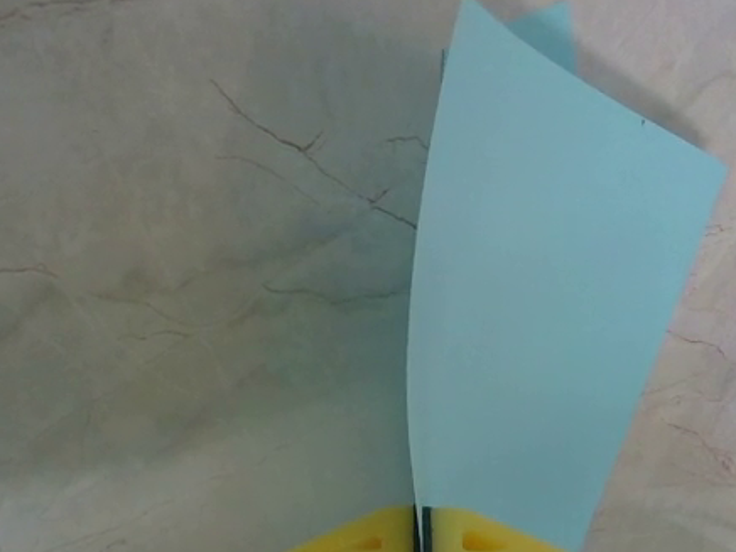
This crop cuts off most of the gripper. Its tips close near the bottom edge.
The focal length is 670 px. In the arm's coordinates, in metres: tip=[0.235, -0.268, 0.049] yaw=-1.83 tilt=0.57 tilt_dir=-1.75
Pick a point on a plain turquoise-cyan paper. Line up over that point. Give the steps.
Plain turquoise-cyan paper: at (566, 208)
Spot straight below the gripper: (322, 428)
Gap right in the image: about 0.052 m
Gap up in the image: about 0.033 m
Image right, in the arm's axes = (cos(yaw), sin(yaw)) = (cos(-1.83), sin(-1.83)) = (-0.256, -0.967)
Image up, in the arm's axes = (-sin(yaw), cos(yaw)) = (0.967, -0.256)
Move = gap right * image right + gap up * image up = 0.052 * (-0.256, -0.967) + 0.033 * (0.967, -0.256) = (0.019, -0.059) m
Goal = tip + move = (0.235, -0.268) + (0.019, -0.059) = (0.254, -0.327) m
Distance to move = sqrt(0.019^2 + (-0.059)^2) = 0.062 m
Lined up to begin with (within 0.02 m)? 0.062 >= 0.02, so no
